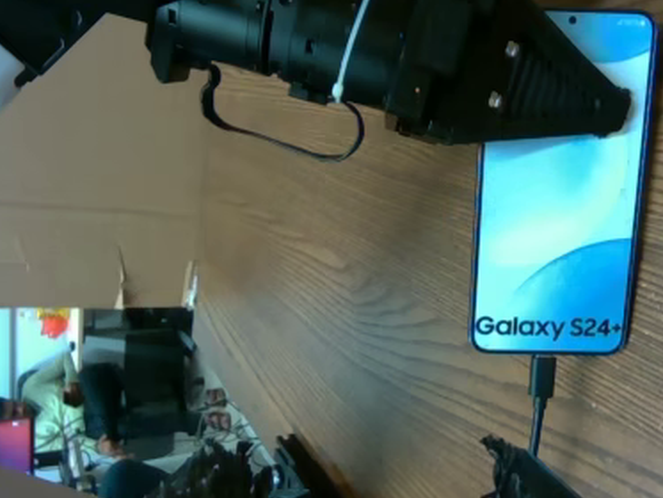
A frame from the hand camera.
[request] Report the depth value at the spot at (x=411, y=118).
[reply] approximately 22.6 centimeters
[request] how far behind the spot at (x=388, y=335), depth-wise, is the spot at (x=125, y=363)?
[reply] approximately 239.5 centimeters
[request] Which is the closer of the two, the spot at (x=34, y=203) or the spot at (x=52, y=427)?
[reply] the spot at (x=34, y=203)
